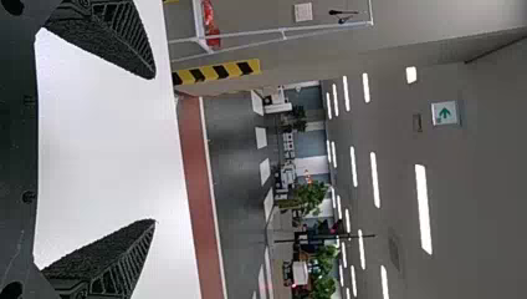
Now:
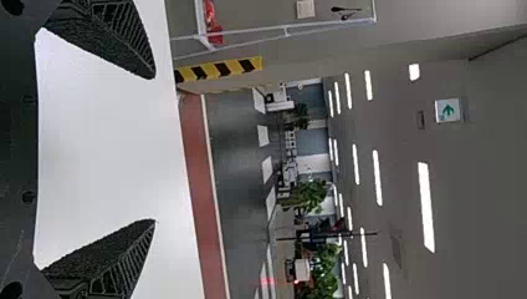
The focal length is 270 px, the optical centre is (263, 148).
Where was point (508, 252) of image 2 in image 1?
[505, 254]
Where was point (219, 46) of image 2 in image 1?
[217, 49]
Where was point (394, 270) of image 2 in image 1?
[392, 273]
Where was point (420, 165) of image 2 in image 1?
[417, 167]
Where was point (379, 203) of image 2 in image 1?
[377, 205]
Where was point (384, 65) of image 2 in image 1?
[381, 68]
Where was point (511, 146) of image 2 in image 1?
[507, 148]
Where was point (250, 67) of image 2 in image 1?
[248, 70]
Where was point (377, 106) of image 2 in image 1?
[375, 108]
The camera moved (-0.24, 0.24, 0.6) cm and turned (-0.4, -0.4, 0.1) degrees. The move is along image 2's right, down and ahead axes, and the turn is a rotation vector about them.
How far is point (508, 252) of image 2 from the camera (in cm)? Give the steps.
Match in image 1: (505, 254)
Lens distortion: small
Corrected for the turn = (505, 254) rotated by (0.4, 0.4, -0.1) degrees = (508, 252)
Shift in x = 508 - 508 = 0 px, too small to triangulate
Depth ≈ 232.4 cm
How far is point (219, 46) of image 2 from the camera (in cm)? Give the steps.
Match in image 1: (217, 49)
Lens distortion: small
Corrected for the turn = (217, 49) rotated by (0.4, 0.4, -0.1) degrees = (219, 47)
Shift in y = 47 - 46 = 1 px, too small to triangulate
Depth ≈ 198.4 cm
